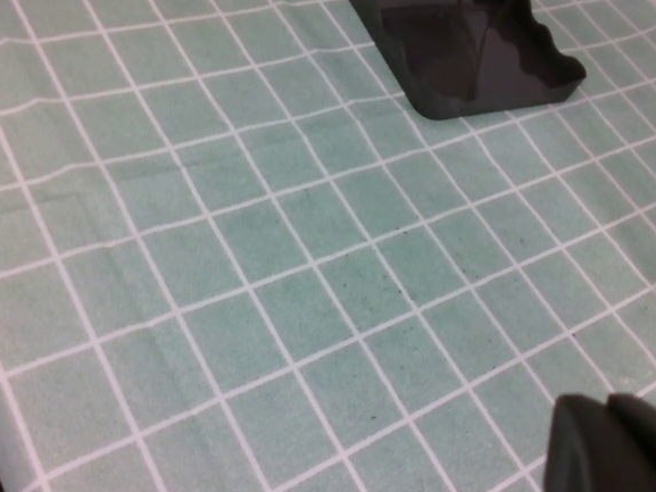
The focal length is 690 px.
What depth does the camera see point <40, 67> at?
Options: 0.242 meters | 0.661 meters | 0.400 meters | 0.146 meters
0.400 meters
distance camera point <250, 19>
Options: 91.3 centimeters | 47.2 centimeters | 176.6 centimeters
47.2 centimeters
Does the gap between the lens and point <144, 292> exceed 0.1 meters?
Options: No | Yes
Yes
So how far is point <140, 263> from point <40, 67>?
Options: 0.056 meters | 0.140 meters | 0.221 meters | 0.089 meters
0.140 meters
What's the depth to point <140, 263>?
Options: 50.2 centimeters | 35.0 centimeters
35.0 centimeters
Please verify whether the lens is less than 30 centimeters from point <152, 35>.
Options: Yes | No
No
